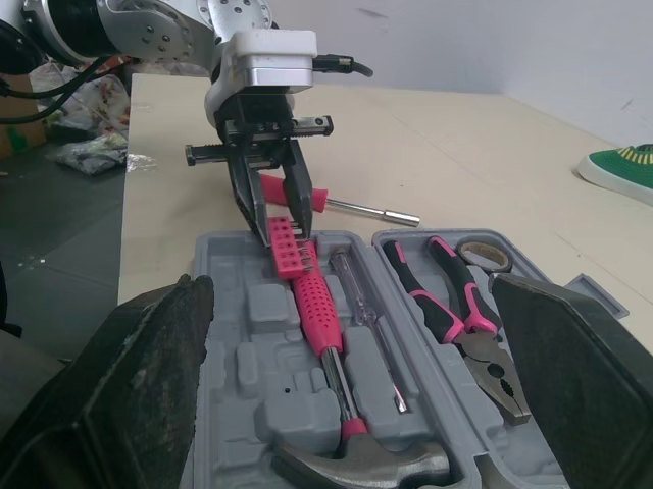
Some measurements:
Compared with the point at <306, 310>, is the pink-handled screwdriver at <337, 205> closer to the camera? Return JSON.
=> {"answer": false}
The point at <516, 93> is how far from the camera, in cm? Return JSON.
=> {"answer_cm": 86.6}
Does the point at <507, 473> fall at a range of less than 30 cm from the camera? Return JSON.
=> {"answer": true}
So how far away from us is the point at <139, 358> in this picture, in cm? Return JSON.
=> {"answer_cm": 6.2}
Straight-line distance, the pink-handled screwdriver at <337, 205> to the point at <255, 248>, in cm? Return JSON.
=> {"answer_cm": 11.8}
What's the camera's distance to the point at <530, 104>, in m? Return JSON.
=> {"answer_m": 0.844}
